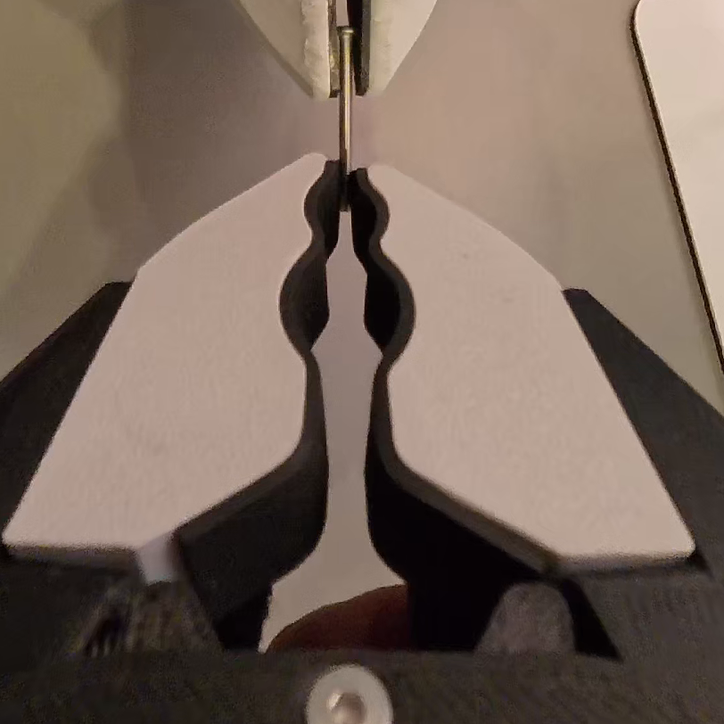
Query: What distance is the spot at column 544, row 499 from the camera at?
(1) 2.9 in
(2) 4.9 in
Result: (1) 2.9 in
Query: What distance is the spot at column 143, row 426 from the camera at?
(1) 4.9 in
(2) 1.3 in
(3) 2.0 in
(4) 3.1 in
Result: (4) 3.1 in
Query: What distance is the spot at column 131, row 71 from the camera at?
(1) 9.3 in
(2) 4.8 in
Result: (1) 9.3 in
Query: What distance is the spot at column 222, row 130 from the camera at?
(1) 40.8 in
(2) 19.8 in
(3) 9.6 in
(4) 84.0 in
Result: (3) 9.6 in
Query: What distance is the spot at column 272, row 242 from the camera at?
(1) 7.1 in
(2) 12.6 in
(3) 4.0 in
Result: (3) 4.0 in
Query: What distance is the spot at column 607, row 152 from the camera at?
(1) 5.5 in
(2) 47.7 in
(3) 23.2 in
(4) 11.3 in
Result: (4) 11.3 in
